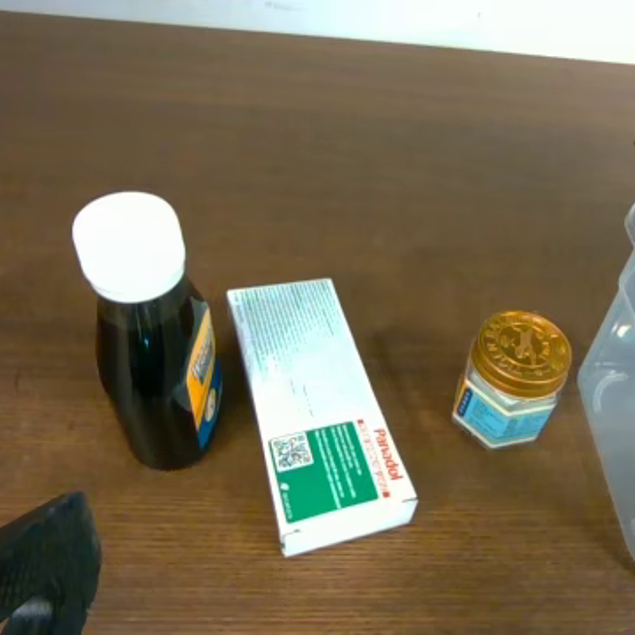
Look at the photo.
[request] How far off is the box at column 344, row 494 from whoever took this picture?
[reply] 20.7cm
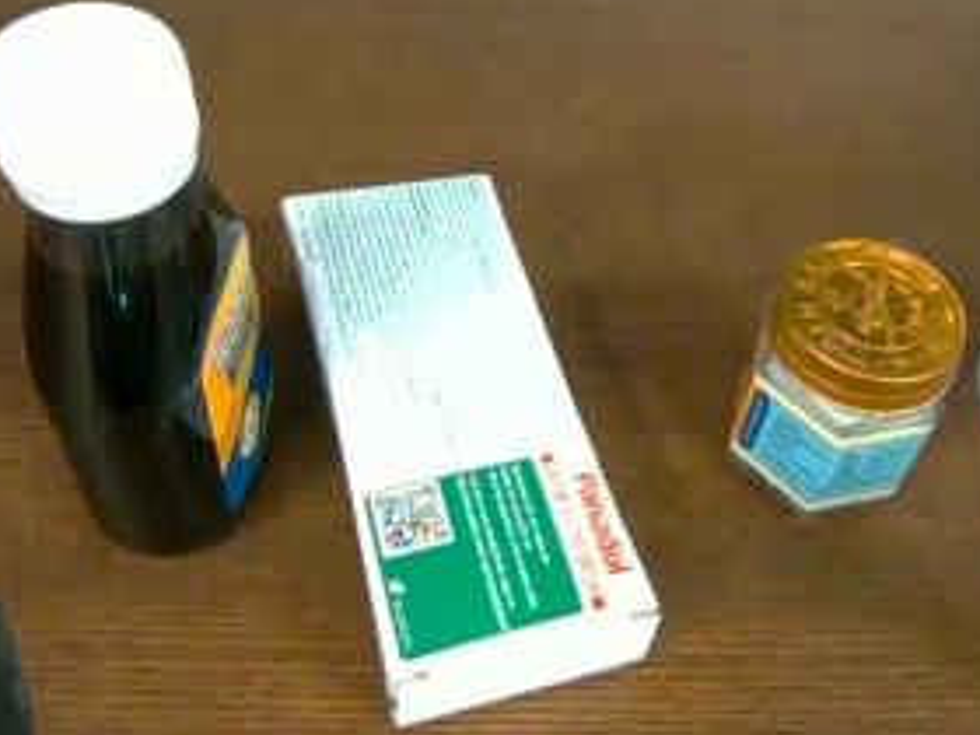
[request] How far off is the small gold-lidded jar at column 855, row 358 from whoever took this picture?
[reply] 22.6cm
